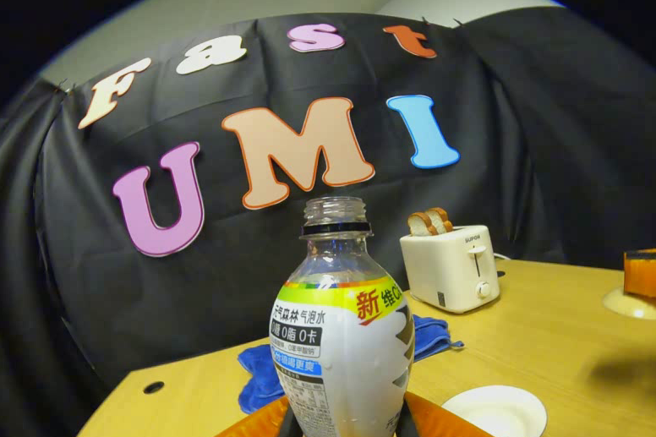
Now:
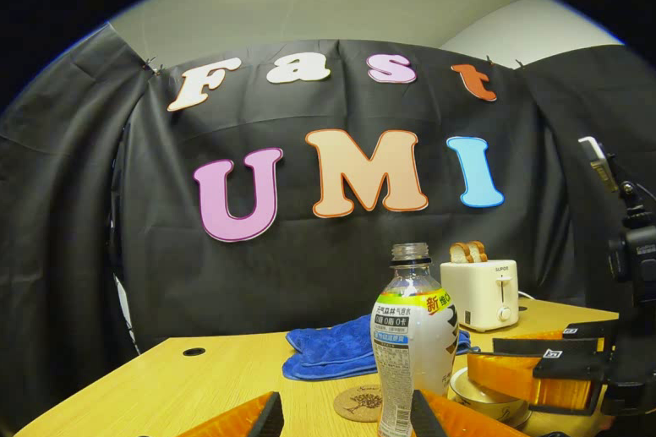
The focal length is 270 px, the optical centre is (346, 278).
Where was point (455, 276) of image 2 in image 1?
[418, 253]
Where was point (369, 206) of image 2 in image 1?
[307, 186]
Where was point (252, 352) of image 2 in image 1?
[208, 382]
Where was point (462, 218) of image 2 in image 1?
[416, 183]
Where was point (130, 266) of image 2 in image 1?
[71, 305]
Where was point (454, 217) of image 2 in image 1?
[407, 183]
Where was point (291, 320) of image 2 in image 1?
[248, 329]
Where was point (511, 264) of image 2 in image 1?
[482, 230]
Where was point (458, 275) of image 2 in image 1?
[422, 251]
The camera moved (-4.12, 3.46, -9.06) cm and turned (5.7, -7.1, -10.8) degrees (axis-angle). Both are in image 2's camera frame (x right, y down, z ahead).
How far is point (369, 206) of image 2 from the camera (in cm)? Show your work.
Match in image 1: (307, 186)
Lens distortion: too large to triangulate
Estimated depth ≈ 75.8 cm
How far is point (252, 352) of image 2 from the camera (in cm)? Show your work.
Match in image 1: (208, 382)
Lens distortion: too large to triangulate
Estimated depth ≈ 53.8 cm
